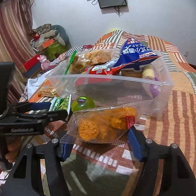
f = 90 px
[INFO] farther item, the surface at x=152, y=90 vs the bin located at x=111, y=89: the bin located at x=111, y=89
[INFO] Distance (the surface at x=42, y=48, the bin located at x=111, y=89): 162.3 centimeters
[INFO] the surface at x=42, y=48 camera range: 118.2 centimeters
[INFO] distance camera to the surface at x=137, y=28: 102.9 centimeters
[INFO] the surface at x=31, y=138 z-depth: 15.3 centimeters
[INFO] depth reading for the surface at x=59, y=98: 20.1 centimeters
